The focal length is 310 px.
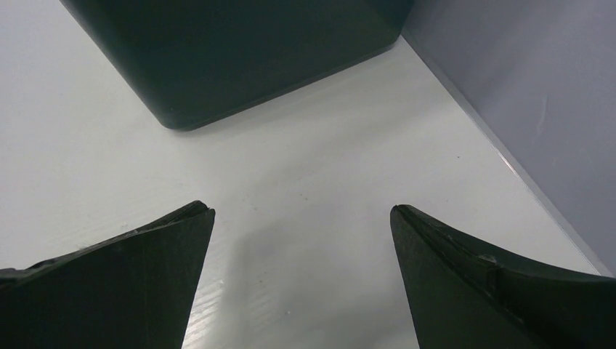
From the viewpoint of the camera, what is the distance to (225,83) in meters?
0.210

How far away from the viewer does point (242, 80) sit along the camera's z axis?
21.6 centimetres

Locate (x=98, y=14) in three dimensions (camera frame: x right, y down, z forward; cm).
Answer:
(-9.0, -6.9, 13.5)

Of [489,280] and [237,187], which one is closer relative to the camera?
[489,280]

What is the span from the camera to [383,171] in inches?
9.13

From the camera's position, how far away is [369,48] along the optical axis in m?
0.265

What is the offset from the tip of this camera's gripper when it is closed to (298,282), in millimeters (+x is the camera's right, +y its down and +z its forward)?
(-2, 49, 44)

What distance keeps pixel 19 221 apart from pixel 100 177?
0.172 ft

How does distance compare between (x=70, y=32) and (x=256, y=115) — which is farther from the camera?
(x=70, y=32)

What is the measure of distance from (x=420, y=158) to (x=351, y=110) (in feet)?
0.214

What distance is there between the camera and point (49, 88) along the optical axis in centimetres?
24.5

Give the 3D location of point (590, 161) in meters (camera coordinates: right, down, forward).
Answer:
(0.194, -0.008, 0.211)

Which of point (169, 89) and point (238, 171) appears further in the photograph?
point (238, 171)

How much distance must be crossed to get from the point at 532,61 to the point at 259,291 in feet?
0.823

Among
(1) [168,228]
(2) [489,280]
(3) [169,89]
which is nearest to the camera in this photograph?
(2) [489,280]

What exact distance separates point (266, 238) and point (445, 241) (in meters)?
0.129

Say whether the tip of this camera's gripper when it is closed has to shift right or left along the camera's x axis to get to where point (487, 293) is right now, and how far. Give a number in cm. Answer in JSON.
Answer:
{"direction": "right", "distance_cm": 4.4}

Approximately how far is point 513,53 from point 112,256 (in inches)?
11.23

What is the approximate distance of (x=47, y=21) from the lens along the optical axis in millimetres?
277

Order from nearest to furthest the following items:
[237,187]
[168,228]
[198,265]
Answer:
[168,228] < [198,265] < [237,187]

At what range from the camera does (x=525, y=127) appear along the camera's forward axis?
0.784 feet

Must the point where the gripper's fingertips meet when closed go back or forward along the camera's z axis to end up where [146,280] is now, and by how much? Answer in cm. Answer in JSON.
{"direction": "back", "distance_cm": 5.9}

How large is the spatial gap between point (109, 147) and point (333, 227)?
0.563 feet

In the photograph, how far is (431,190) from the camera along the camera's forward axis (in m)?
0.228

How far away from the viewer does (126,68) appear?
169 mm

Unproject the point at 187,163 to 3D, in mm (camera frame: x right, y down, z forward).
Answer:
(-85, -7, 224)

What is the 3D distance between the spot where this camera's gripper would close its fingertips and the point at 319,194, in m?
0.072
